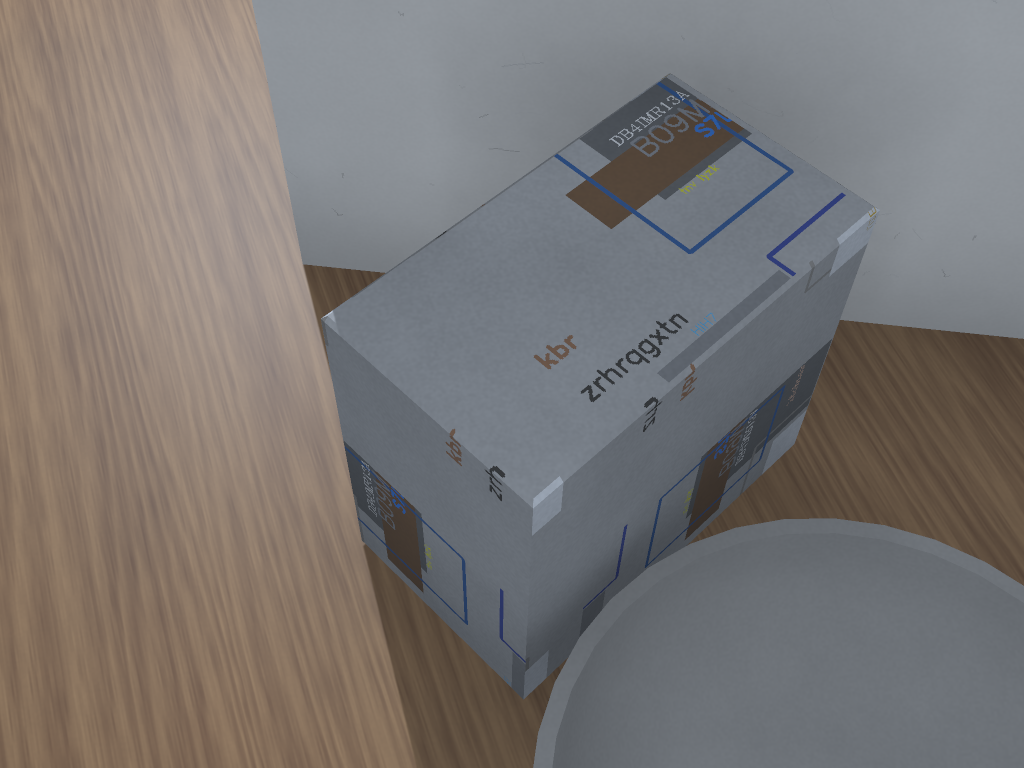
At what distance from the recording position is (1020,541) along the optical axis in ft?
0.836

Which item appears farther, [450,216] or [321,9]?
[450,216]

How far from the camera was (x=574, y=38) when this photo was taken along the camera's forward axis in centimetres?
23.1

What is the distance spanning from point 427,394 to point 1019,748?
0.407ft

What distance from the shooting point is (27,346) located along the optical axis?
0.919 ft

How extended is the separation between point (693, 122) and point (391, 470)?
7.9 centimetres

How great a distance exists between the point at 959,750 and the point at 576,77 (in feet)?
0.465

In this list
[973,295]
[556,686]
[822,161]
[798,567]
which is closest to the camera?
[556,686]

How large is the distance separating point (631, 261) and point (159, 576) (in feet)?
0.383

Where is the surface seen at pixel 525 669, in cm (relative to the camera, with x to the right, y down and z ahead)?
(0.2, 5.1, 22.2)

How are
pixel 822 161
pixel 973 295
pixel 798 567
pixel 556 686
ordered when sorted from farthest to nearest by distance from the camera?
1. pixel 973 295
2. pixel 822 161
3. pixel 798 567
4. pixel 556 686

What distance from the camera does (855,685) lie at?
0.757ft

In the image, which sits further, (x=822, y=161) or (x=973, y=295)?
(x=973, y=295)

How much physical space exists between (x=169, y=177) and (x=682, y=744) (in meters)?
0.185

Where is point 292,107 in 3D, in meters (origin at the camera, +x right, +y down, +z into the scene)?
(-0.044, -0.056, 0.254)

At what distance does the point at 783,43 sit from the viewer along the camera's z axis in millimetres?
226

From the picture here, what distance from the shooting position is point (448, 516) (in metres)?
0.203

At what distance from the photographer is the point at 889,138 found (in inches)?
9.49

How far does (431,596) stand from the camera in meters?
0.239

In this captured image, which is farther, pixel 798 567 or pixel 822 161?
pixel 822 161

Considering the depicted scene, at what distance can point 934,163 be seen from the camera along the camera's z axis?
24.5 centimetres

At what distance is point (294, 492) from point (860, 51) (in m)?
0.140

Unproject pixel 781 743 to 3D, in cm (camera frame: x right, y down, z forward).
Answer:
(4.9, 6.5, 22.6)
